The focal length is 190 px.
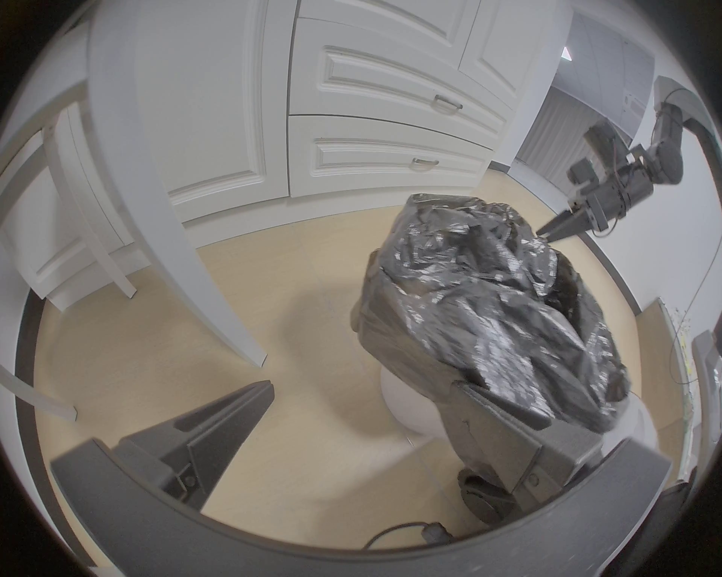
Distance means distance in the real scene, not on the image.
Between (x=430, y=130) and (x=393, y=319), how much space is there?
1.881ft

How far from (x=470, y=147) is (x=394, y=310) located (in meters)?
0.751

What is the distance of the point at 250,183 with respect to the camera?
1.114ft

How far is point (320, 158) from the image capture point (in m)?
0.373

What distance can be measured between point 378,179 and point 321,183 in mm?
165

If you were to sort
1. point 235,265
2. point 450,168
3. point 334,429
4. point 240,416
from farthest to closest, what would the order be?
point 450,168, point 235,265, point 334,429, point 240,416

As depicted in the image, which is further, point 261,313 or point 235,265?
point 235,265

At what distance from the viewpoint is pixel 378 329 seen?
119 millimetres

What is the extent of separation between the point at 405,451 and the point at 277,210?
0.547m

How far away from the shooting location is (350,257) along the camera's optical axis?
450 mm

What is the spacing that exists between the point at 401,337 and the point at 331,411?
0.231 meters

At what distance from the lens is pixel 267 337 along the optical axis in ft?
1.013

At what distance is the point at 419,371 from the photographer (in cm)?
10.9

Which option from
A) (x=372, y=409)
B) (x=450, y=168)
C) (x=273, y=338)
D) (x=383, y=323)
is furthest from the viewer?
(x=450, y=168)

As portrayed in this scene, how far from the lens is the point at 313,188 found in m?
0.424

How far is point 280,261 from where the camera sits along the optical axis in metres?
0.407

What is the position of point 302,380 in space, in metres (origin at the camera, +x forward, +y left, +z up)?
(0.281, 0.090, -0.143)

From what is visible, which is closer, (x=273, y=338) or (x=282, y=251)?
(x=273, y=338)

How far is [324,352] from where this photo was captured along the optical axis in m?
0.313

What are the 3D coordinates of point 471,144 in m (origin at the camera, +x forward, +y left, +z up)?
(0.517, -0.384, 0.497)

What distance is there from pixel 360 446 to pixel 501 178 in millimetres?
2154

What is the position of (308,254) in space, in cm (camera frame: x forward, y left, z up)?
(43.4, 11.8, 8.0)

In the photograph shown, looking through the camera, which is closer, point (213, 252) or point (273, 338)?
point (273, 338)
